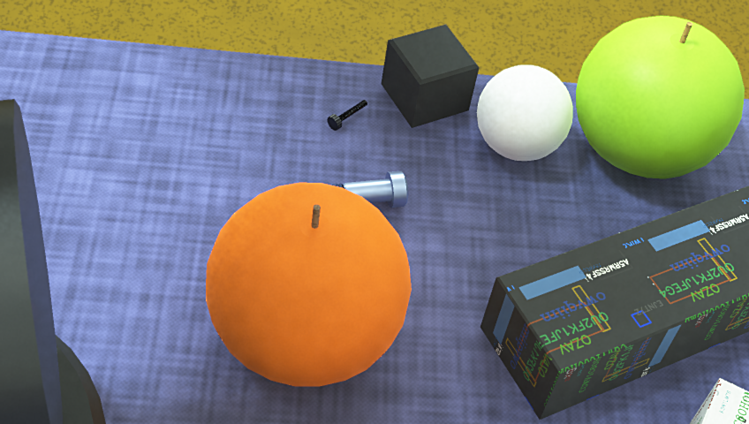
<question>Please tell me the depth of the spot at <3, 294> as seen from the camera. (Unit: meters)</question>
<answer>About 0.26m</answer>
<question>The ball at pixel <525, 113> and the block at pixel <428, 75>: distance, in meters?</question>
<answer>About 0.05m</answer>
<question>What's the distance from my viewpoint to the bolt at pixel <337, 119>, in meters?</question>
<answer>About 0.52m</answer>
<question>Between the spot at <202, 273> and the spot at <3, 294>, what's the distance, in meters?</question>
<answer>About 0.20m</answer>
